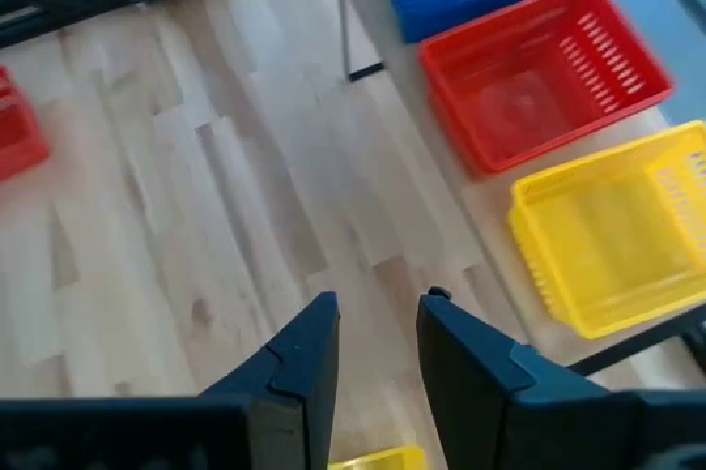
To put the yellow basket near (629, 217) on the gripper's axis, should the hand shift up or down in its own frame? It's down.
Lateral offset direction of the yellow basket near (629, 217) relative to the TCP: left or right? I'd say right.
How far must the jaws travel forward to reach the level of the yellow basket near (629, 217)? Around 0.223 m to go.
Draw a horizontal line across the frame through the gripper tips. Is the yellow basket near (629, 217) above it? Yes.
